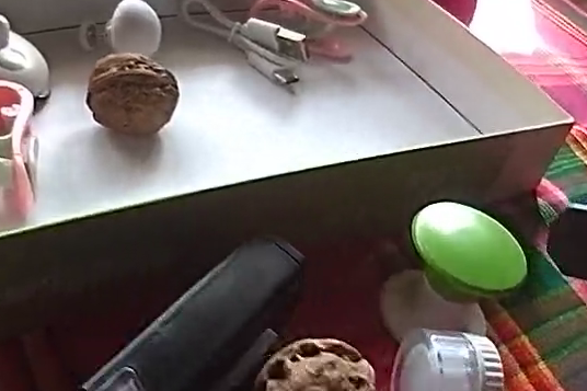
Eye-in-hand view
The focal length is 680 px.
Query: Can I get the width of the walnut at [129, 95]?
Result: 1.1 inches.
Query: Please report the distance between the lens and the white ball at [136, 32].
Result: 9.2 inches.
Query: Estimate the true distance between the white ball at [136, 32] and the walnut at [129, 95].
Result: 1.8 inches.
